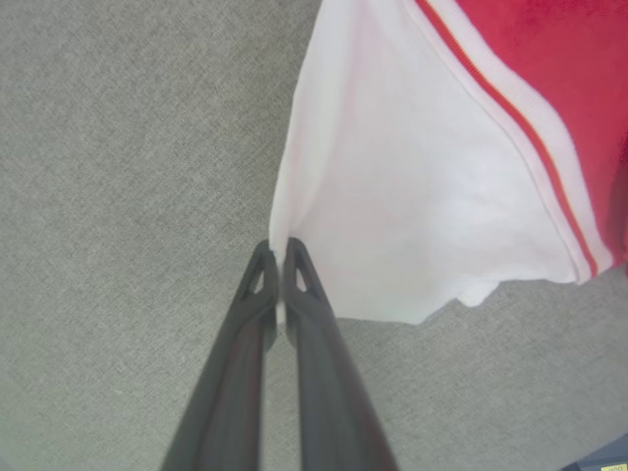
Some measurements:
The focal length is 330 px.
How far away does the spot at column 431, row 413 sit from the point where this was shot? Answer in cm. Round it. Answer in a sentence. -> The z-distance from the camera to the spot at column 431, row 413 is 18 centimetres.
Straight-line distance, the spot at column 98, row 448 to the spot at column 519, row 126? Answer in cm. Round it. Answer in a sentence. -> As the crow flies, the spot at column 98, row 448 to the spot at column 519, row 126 is 31 centimetres.
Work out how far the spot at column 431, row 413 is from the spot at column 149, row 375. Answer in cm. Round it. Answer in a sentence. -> Taking depth into account, the spot at column 431, row 413 and the spot at column 149, row 375 are 16 centimetres apart.
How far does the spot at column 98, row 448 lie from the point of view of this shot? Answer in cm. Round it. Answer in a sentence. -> The range from the camera to the spot at column 98, row 448 is 22 centimetres.
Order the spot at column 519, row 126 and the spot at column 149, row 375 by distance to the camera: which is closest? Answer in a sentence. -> Comparing the spot at column 519, row 126 with the spot at column 149, row 375, the nearer to the camera is the spot at column 519, row 126.
